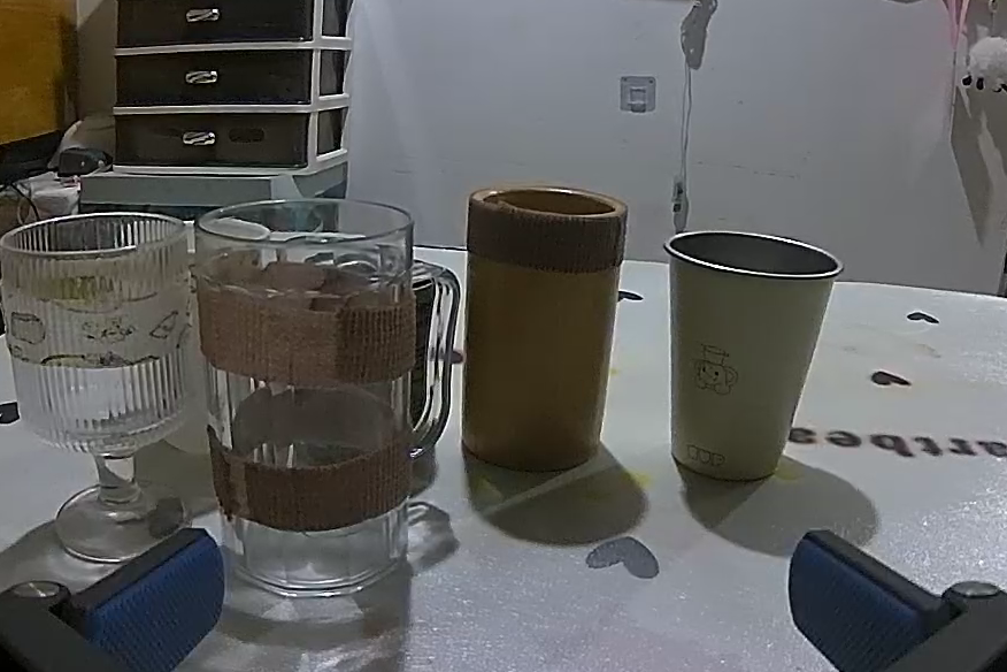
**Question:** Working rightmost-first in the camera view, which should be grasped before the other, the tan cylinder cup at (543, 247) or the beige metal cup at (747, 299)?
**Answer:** the beige metal cup

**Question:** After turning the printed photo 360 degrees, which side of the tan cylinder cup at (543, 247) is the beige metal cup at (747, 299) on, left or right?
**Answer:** right

